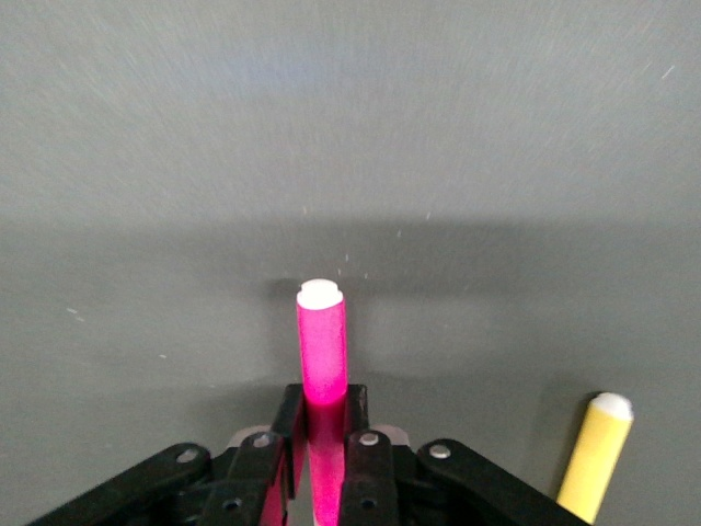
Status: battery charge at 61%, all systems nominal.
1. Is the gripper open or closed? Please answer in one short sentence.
The gripper is closed around the pink object.
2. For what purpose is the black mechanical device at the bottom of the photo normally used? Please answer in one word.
Grasping
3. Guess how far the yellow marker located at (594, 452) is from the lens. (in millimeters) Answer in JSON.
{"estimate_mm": 178}
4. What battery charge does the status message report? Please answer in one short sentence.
The reported battery charge is 61%.
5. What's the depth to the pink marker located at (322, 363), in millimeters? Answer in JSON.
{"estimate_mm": 137}
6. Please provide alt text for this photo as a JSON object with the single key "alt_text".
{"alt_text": "A black robotic gripper with a pink, white-tipped cylindrical object between its fingers, and a yellow, white-tipped one to the right, against a grey surface."}
